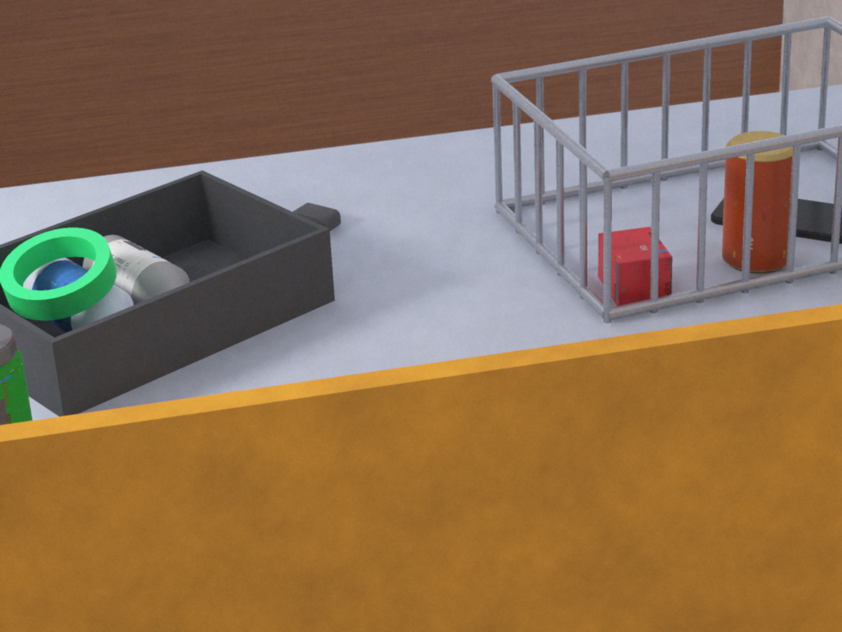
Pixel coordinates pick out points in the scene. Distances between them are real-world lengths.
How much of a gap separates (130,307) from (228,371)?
0.108 meters

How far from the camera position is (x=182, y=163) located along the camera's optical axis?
152.13 inches

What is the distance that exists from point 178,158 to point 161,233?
6.833 feet

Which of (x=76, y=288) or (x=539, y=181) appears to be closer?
(x=76, y=288)

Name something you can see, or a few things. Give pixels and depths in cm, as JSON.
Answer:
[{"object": "can", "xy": [763, 206], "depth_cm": 172.7}, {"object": "box", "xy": [634, 265], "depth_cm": 169.8}]

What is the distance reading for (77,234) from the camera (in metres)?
1.687

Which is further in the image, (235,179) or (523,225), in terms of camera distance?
(235,179)

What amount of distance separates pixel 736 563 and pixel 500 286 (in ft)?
1.730

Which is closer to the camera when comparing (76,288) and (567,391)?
(567,391)

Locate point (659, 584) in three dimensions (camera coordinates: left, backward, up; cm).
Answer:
(-16.6, -129.3, -18.7)

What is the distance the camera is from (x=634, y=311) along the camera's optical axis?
66.66 inches

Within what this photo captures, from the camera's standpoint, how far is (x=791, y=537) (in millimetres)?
1298

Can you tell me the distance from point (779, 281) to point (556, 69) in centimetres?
31.7

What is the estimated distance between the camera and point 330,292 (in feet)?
5.730

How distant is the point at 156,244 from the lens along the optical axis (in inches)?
72.28

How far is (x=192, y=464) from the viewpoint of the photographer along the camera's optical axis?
3.836 ft

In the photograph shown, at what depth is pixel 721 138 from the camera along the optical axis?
80.94 inches

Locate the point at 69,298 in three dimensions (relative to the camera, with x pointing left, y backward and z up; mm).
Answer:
(308, -1624, 16)
